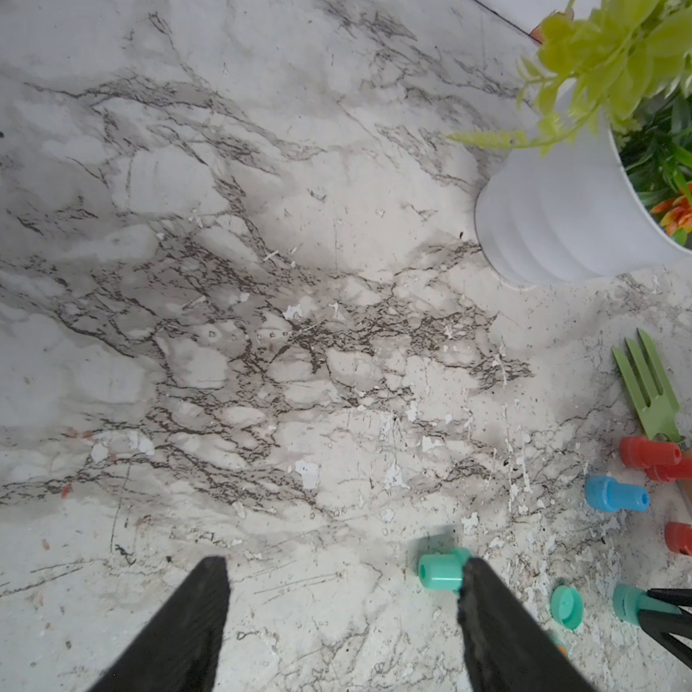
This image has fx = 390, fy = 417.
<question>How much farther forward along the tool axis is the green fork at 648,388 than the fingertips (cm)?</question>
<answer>26.0 centimeters</answer>
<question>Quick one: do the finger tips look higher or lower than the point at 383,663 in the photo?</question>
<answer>Higher</answer>
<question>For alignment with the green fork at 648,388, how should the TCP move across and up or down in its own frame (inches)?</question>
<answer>Right: 11.9 inches, then down: 4.4 inches</answer>
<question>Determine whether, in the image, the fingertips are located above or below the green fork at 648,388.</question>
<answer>Below</answer>
